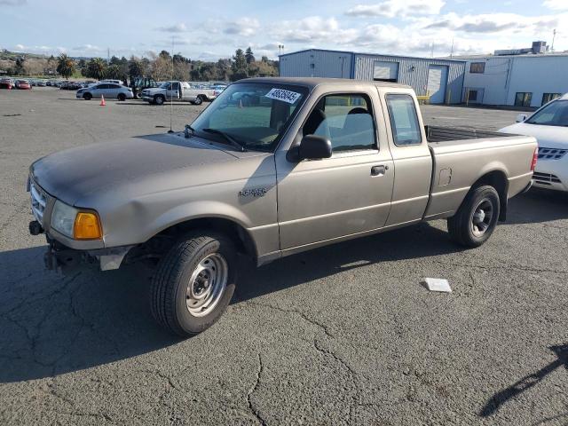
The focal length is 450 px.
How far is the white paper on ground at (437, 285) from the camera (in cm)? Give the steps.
Edges: (425, 283), (449, 285)
Real size ≈ 25.1 cm
Apparent size = √((449 − 425)² + (285 − 283)²) = 24 px
Distance = focal length × real size ÷ apparent size = 450 × 25.1 ÷ 24 = 470.6 cm
